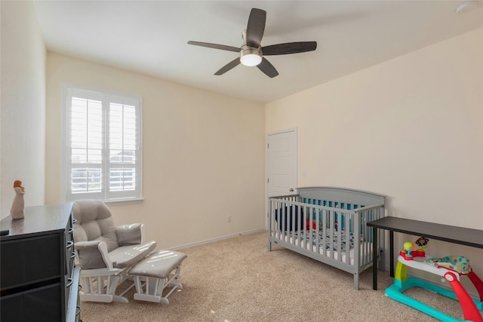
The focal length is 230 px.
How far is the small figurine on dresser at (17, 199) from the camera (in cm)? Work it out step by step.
Opposite edges: (18, 179), (16, 219)
Real span: about 19.8 cm
Span in pixels = sqrt((18 - 16)^2 + (219 - 179)^2) = 40 px
Depth = focal length * real span / span in pixels = 230 * 19.8 / 40 = 113.8 cm
